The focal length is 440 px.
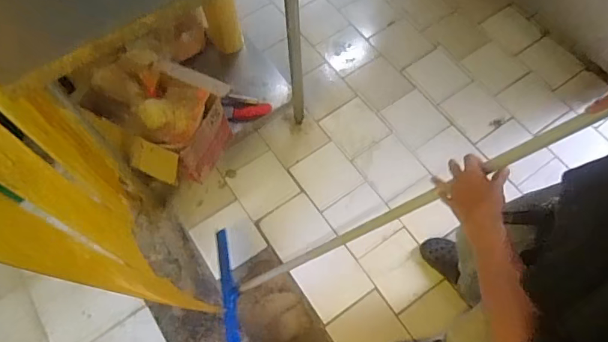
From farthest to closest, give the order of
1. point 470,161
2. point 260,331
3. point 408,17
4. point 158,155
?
point 408,17 > point 260,331 > point 158,155 > point 470,161

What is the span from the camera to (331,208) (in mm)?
1563

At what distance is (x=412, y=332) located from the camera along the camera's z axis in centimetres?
140.7

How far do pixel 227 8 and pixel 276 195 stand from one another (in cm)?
68.8

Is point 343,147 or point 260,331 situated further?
point 343,147

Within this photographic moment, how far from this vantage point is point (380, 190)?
1587 millimetres

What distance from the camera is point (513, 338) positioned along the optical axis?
50.7cm

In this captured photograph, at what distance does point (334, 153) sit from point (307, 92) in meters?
0.29

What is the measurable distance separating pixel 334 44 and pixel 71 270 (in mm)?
1462

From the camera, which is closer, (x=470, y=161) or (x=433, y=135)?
(x=470, y=161)

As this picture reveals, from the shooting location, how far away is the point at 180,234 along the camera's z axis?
1.56 m

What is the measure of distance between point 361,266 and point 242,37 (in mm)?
924

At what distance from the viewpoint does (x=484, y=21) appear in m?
1.87

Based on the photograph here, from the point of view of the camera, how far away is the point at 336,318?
142.6cm

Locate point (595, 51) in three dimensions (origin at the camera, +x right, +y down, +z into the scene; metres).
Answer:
(1.107, -0.454, 1.688)

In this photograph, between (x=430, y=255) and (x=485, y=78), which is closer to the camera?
(x=430, y=255)

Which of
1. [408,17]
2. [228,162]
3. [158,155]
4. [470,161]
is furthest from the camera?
[408,17]

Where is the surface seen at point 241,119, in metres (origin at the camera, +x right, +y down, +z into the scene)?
(-0.214, -0.178, 1.497)

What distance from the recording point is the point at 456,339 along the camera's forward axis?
2.884ft

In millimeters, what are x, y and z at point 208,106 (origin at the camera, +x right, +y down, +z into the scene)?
(-270, -183, 1237)

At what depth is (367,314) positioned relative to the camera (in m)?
1.43

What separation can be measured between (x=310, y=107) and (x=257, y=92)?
231mm

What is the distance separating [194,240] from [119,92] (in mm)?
548
